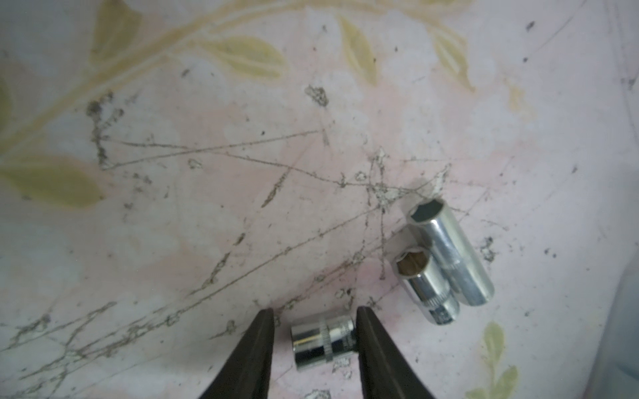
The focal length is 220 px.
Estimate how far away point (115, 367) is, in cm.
8.9
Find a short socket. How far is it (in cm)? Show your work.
Location: (416, 266)
Opposite edges: (411, 297), (443, 275)
Size in pixels = √((443 - 411)² + (297 - 275)²) = 39 px
Real size ≈ 1.6 cm
Distance = focal length × real size / size in pixels = 220 × 1.6 / 39 = 9.0 cm
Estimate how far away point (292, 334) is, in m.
0.095
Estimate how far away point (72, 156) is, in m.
0.077
